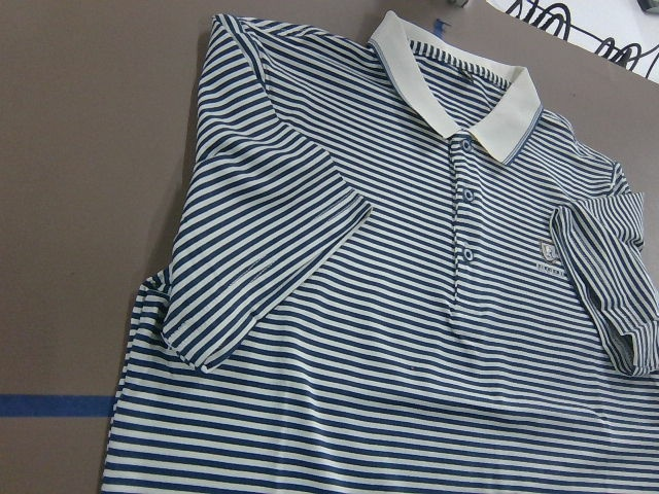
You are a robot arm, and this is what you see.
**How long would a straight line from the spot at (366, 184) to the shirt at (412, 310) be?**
Just about 9.7 cm.

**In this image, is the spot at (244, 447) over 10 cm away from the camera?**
yep

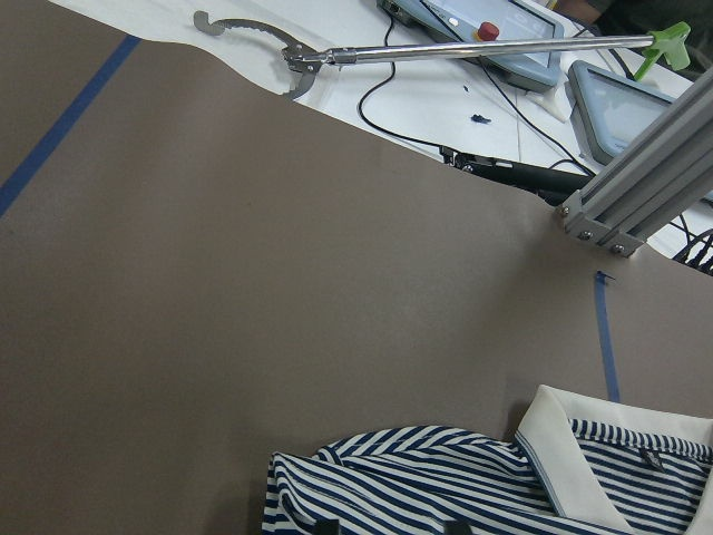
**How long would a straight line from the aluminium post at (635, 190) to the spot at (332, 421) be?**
Just about 28.7 cm.

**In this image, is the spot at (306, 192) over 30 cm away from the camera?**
yep

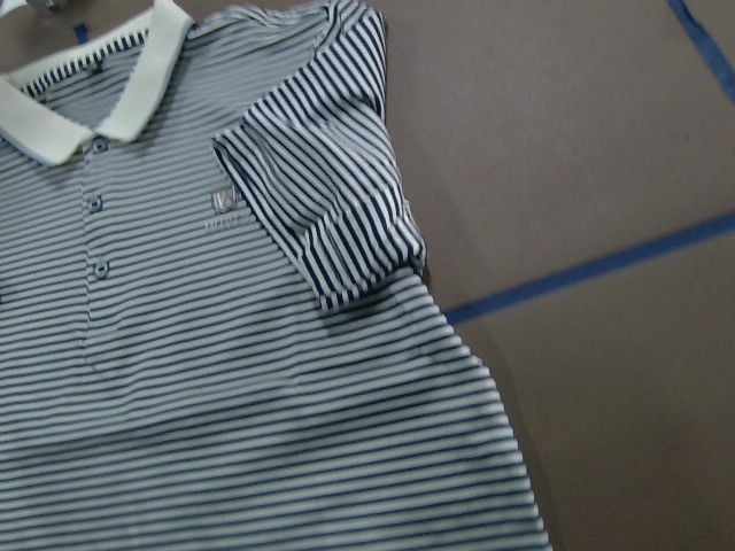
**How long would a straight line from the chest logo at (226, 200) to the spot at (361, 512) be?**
Just about 21.1 cm.

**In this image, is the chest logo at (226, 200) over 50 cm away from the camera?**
nope

